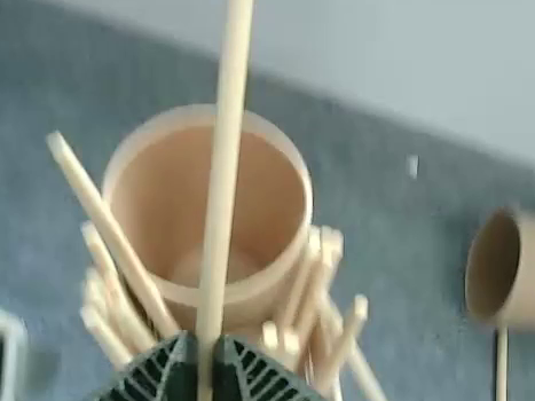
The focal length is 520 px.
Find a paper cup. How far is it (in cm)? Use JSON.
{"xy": [530, 270], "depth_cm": 30.5}
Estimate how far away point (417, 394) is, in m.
0.324
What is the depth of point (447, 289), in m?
0.368
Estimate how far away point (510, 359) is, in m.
0.335
